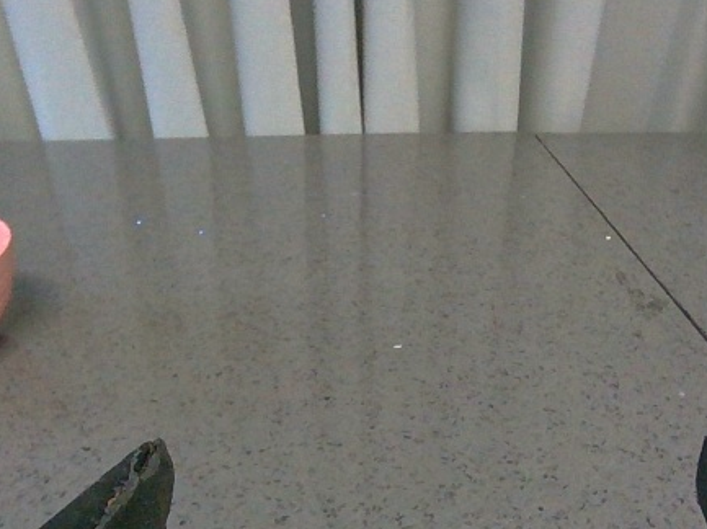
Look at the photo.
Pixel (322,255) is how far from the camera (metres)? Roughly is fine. I'd say 0.46 metres.
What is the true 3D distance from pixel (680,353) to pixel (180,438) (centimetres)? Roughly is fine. ~26 centimetres
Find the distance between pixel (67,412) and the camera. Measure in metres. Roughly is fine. That's 0.31 metres.
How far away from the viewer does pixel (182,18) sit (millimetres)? Maybe 692 millimetres.
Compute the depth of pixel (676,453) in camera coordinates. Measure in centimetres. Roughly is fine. I'd say 27 centimetres.
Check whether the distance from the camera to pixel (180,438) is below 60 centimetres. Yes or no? Yes.
